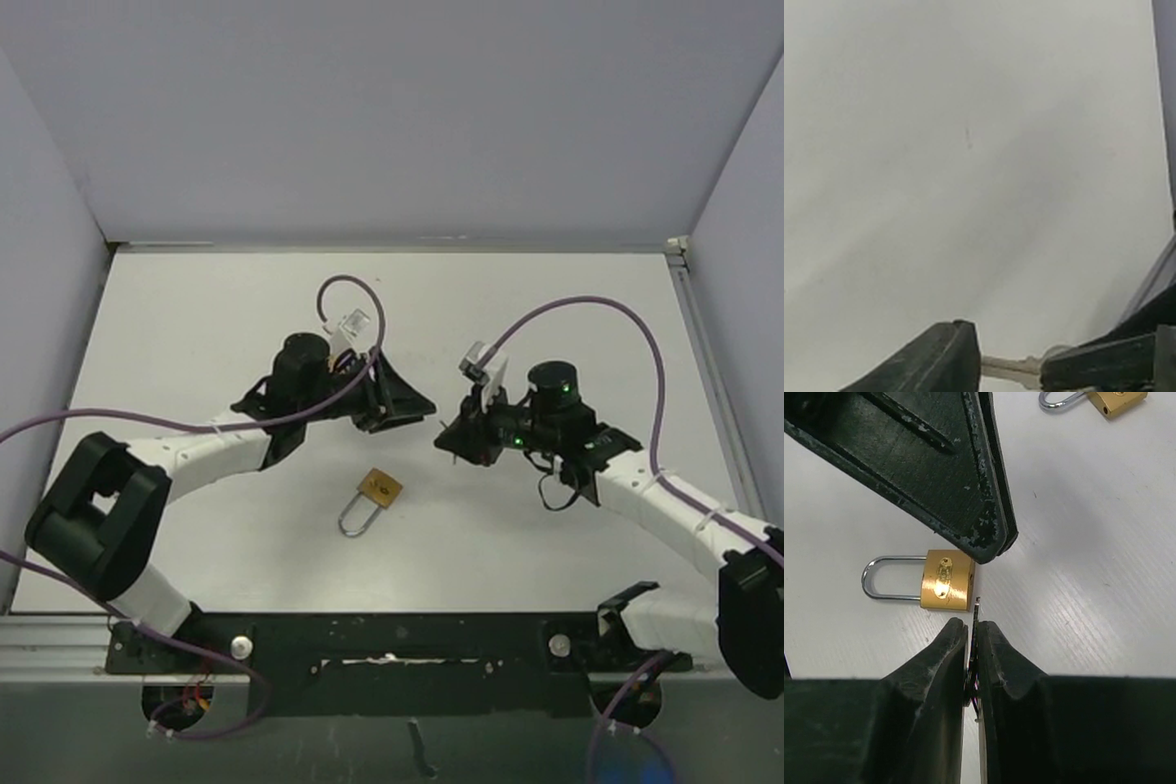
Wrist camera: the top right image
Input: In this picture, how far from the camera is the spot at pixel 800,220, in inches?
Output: 11.7 inches
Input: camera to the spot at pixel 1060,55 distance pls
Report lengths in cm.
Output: 48.0 centimetres
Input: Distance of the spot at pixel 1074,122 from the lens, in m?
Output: 0.500 metres
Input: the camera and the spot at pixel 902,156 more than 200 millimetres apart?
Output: yes
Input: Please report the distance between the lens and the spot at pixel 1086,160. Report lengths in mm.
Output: 520 millimetres
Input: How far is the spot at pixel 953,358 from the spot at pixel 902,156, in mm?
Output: 237 millimetres
